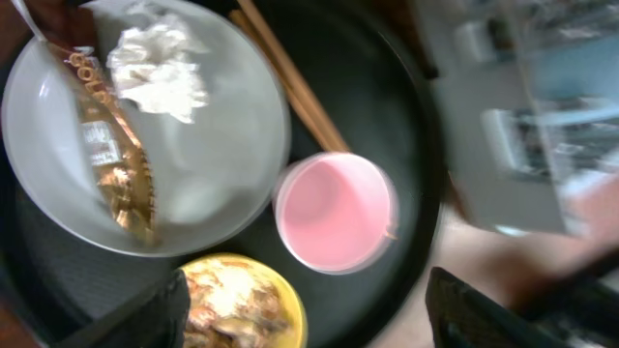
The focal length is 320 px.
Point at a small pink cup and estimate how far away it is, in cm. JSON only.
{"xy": [336, 199], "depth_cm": 26.5}
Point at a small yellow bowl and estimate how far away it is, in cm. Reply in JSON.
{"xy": [291, 333], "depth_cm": 25.7}
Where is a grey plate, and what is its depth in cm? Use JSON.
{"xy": [218, 158], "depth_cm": 25.8}
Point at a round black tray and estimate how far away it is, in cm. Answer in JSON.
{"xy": [70, 280], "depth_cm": 23.5}
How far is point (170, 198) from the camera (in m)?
0.250
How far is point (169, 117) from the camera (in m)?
0.246
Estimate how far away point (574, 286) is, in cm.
36.9
